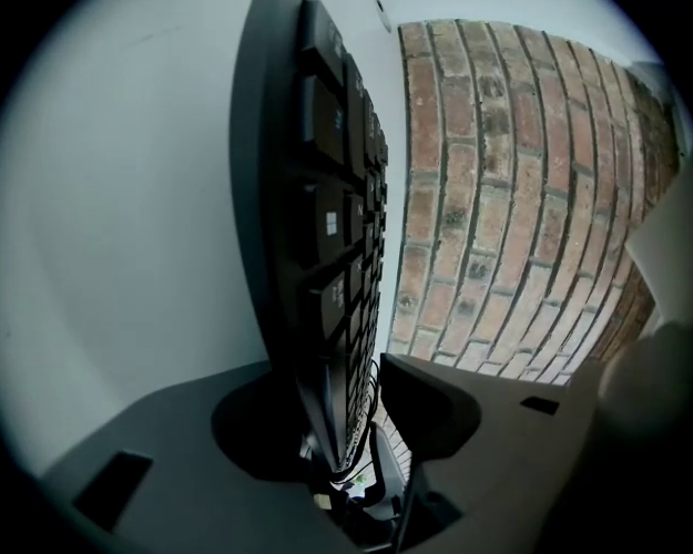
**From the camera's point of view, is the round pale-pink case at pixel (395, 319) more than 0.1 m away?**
Not visible

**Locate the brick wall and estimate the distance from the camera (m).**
(492, 192), 0.220 m

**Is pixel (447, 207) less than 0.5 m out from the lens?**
Yes

